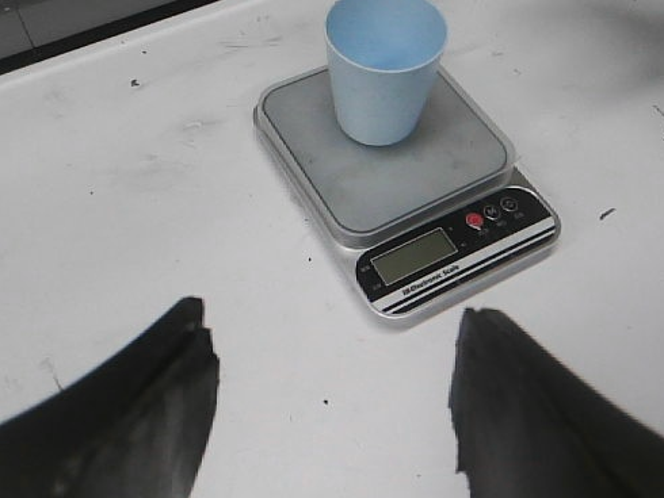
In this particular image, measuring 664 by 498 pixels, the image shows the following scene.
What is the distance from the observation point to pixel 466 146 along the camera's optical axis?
0.450 m

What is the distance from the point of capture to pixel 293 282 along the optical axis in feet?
1.433

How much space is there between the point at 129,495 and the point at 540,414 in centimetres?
5.2

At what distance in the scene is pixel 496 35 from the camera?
0.563 m

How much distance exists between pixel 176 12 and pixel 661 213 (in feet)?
1.395

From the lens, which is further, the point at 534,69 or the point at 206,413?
the point at 534,69

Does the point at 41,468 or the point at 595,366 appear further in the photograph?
the point at 595,366

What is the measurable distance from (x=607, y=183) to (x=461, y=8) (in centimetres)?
21.3

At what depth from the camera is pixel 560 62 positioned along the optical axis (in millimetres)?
547

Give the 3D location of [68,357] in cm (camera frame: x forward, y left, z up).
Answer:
(41.0, 15.7, -6.5)

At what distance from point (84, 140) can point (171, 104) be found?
69 mm

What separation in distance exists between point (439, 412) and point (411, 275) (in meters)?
0.082

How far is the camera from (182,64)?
0.540 meters

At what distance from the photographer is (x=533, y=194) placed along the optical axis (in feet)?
1.474

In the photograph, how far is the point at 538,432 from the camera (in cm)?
8.9

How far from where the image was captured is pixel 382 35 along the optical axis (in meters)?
0.427

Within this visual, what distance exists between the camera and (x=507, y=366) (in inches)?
3.93

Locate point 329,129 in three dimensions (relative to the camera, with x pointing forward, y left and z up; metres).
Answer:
(0.456, 0.001, 0.083)

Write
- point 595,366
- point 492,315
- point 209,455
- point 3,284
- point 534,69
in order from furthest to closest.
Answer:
point 534,69 > point 3,284 > point 595,366 > point 209,455 > point 492,315

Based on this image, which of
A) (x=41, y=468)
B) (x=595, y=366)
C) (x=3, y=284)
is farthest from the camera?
(x=3, y=284)

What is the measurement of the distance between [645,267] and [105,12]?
18.07 inches

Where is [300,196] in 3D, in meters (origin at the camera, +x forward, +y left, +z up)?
(0.456, 0.022, 0.036)

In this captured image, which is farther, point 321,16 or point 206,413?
point 321,16
